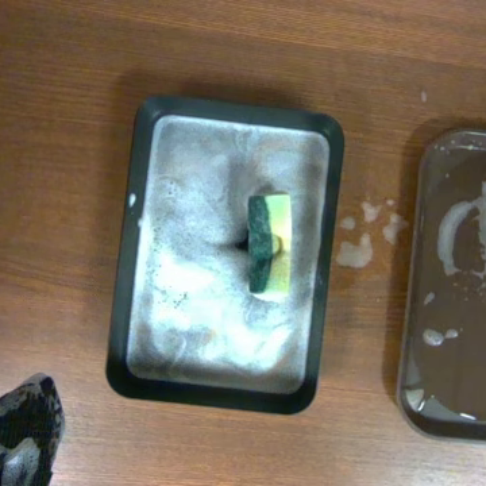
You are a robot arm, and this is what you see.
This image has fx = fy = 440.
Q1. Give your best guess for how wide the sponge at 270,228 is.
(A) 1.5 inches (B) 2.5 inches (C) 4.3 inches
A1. A

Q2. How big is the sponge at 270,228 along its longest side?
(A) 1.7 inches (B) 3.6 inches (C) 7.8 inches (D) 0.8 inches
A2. B

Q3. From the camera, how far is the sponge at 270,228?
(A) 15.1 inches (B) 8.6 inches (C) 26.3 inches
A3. A

